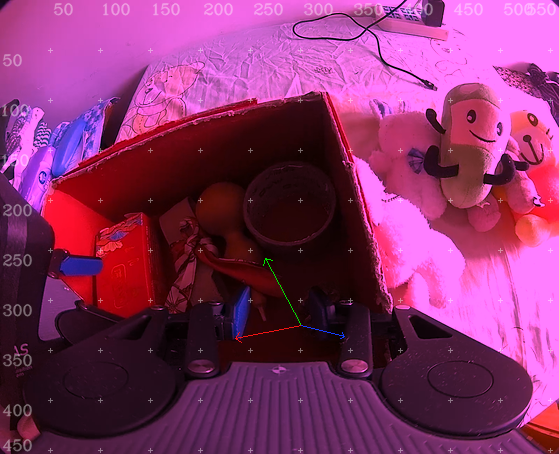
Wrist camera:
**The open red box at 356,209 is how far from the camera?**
Approximately 5.2 in.

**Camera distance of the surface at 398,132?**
Its depth is about 8.3 in.

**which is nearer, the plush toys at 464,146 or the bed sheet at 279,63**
The plush toys, I think.

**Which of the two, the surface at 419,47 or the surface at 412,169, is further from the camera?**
The surface at 419,47, it's more distant.

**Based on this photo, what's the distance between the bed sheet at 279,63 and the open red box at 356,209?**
Approximately 13.0 in.

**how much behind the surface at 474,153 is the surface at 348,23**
Depth difference is 8.4 in.

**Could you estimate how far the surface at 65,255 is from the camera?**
The camera is 6.1 in from the surface at 65,255.

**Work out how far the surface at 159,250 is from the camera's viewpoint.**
9.9 in from the camera.

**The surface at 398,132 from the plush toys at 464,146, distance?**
My estimate is 2.6 in.

